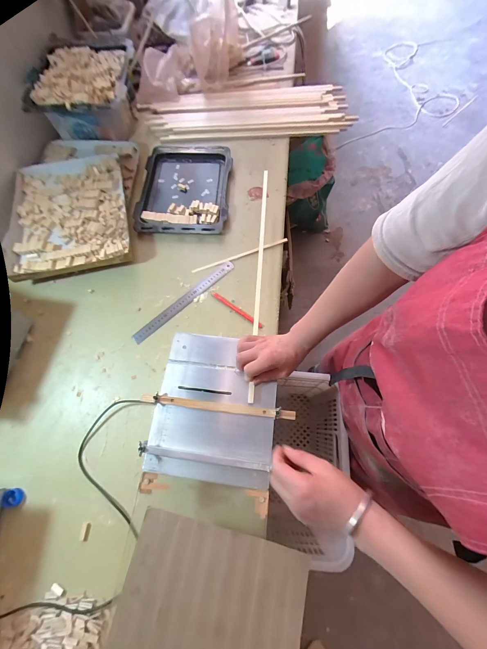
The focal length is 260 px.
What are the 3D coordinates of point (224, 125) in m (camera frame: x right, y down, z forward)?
(-0.068, -0.692, 0.910)

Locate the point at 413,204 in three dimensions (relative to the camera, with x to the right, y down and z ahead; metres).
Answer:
(0.189, -0.133, 0.291)

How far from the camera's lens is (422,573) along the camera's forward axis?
0.283 metres

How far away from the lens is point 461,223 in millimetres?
252

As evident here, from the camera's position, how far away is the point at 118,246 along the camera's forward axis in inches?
27.94

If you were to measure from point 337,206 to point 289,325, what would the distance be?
0.986m

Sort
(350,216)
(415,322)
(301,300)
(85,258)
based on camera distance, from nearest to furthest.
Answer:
(415,322) → (85,258) → (301,300) → (350,216)

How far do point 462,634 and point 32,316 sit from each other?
3.058ft

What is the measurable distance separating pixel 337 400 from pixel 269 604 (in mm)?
433

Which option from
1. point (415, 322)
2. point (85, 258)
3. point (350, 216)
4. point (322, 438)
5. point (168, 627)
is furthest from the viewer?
point (350, 216)

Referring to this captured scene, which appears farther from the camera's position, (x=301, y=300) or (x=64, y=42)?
(x=301, y=300)

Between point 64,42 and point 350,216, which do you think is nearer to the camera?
point 64,42

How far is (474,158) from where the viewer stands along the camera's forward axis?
231 mm

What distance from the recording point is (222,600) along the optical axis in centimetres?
39.8

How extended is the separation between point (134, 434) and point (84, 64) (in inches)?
41.77

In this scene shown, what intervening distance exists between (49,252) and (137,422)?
0.512 metres

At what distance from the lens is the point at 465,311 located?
0.579ft

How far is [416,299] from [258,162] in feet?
2.710

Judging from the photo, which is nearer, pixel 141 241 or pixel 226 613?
pixel 226 613

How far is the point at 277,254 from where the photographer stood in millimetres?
754

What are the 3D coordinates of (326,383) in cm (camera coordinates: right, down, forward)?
(23.0, 16.4, 72.7)

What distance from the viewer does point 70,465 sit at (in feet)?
1.837

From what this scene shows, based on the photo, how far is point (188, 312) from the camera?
2.250ft
